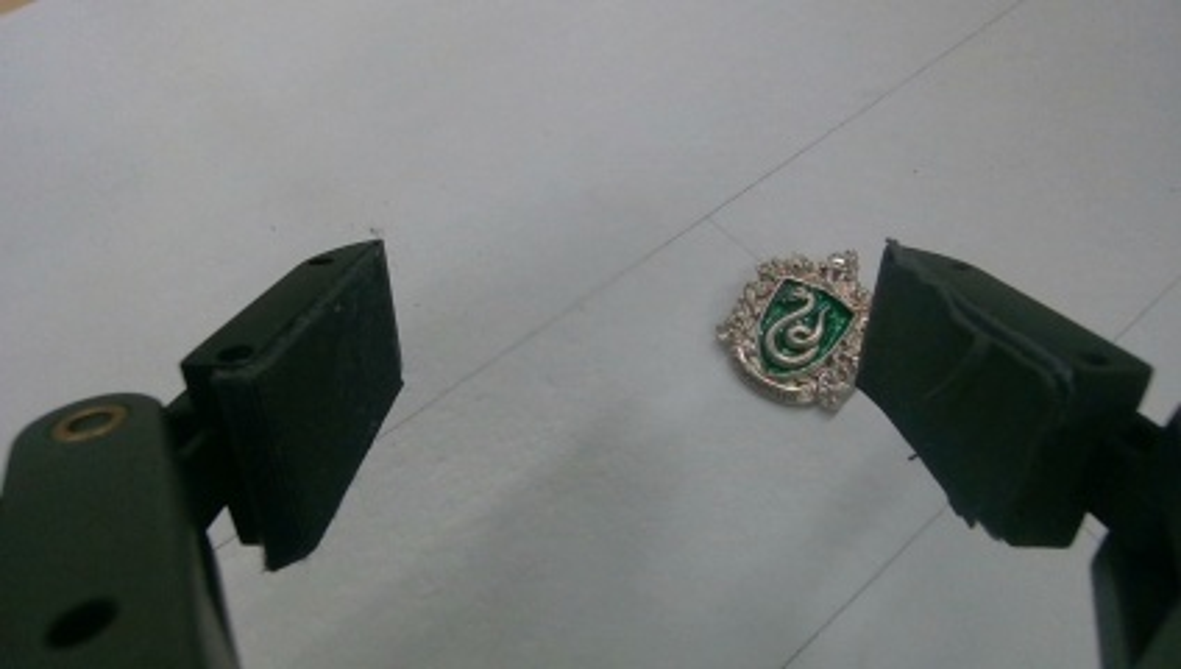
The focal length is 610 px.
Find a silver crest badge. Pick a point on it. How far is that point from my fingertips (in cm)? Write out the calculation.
Where the fingertips would meet: pixel (617, 308), depth ≈ 10.8 cm
Silver crest badge: pixel (792, 327), depth ≈ 14.4 cm
Ahead = object depth - fingertip depth = 14.4 - 10.8 = 3.6 cm
Right of the fingertips ≈ 4.3 cm
Down from the fingertips ≈ 0.3 cm
Total distance = √(ahead² + right² + down²) = √(3.6² + 4.3² + 0.3²) = 5.6 cm
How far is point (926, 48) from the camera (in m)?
0.204
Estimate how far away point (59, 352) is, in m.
0.171
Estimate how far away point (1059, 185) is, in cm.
17.0
